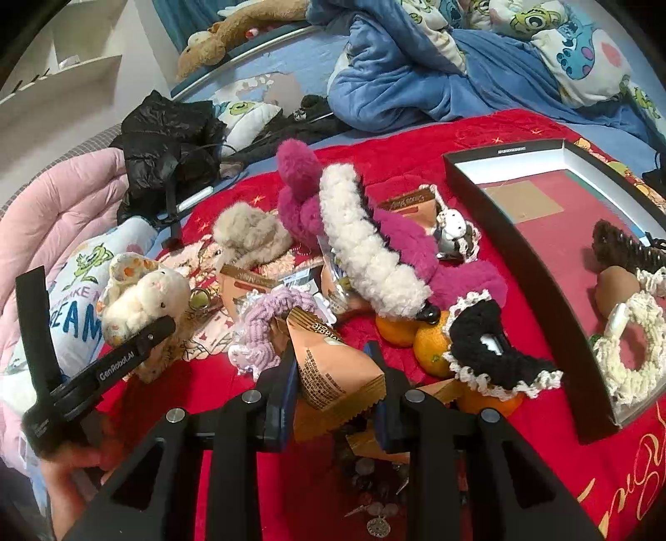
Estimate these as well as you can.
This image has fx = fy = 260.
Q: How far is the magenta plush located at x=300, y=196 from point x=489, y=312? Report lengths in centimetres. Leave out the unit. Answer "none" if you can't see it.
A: 16.4
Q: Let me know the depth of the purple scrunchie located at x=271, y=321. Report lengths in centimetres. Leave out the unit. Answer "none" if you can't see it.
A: 14.4
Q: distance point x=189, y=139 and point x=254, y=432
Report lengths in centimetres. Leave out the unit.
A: 101.0
